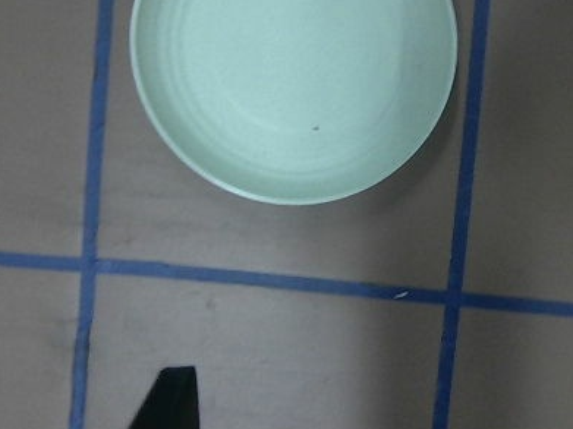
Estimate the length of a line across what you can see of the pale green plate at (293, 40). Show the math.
Real size ≈ 20.2 cm
Edges: (131, 41), (456, 41)
Size in the image = 456 - 131 = 325 px
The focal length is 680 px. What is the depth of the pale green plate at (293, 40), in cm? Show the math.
Depth = focal length × real size / size in the image = 680 × 20.2 / 325 = 42.3 cm
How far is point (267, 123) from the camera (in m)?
0.443
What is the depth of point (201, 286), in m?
0.451
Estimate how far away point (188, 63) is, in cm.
43.8
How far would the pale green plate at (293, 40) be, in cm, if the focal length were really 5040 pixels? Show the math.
Depth = focal length × real size / size in the image = 5040 × 20.2 / 325 = 313.3 cm
